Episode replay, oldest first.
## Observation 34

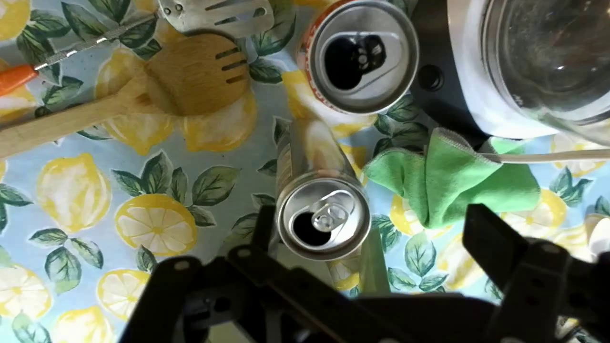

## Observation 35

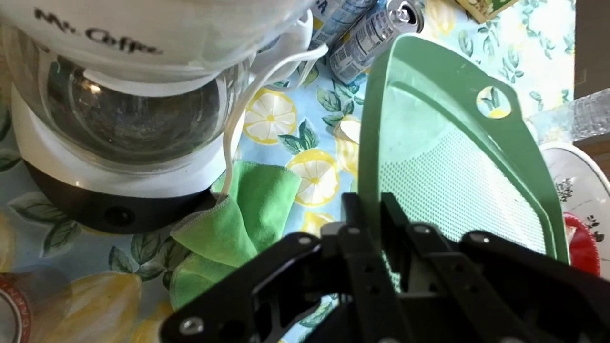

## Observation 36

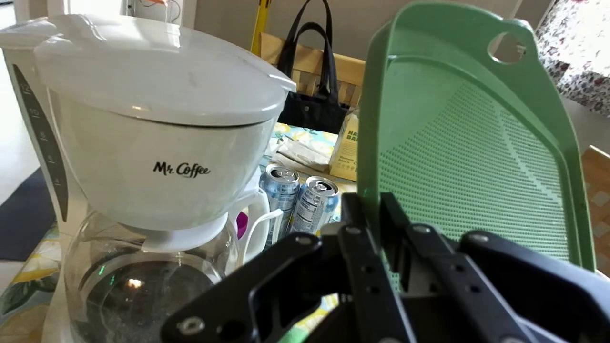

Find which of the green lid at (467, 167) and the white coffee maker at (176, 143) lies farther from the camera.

the green lid

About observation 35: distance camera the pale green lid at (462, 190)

roughly 23.0cm

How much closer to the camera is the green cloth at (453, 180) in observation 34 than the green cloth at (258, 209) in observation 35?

5.7cm

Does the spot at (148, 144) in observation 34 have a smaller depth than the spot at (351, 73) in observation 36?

yes

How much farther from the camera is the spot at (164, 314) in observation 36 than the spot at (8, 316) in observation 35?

14.2cm

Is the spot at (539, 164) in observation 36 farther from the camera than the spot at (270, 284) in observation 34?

yes

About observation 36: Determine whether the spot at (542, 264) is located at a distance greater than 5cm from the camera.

yes

